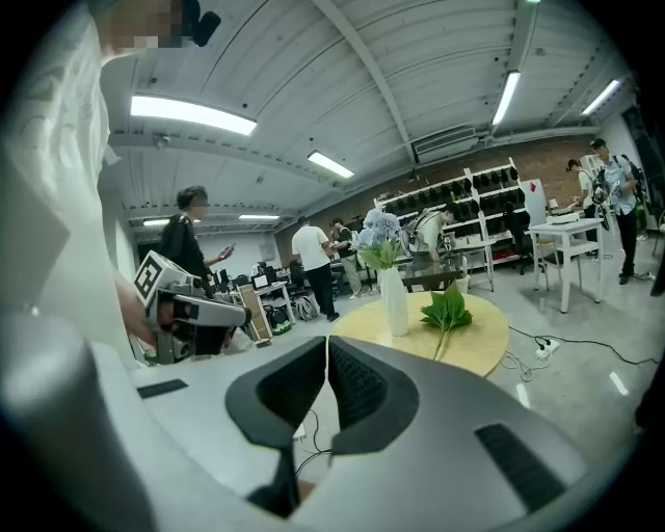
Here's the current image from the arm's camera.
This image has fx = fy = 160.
<question>So how far away from us is the surface at (225, 144) in this picture?</question>
<answer>That's 5.5 feet.</answer>
<question>How far does the surface at (225, 214) sit from the surface at (270, 174)?</question>
<answer>It comes to 5.6 feet.</answer>
<question>For this image, determine the depth of the surface at (232, 191).</question>
<answer>Somewhere near 9.7 feet.</answer>
